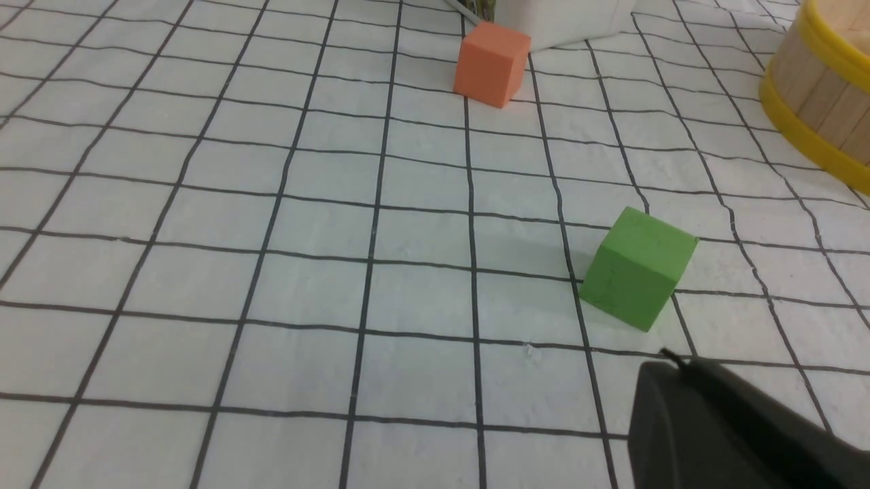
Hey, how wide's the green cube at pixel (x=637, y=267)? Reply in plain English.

That'd be about 3.5 cm.

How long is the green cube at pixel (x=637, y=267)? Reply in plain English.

I'd say 5.0 cm.

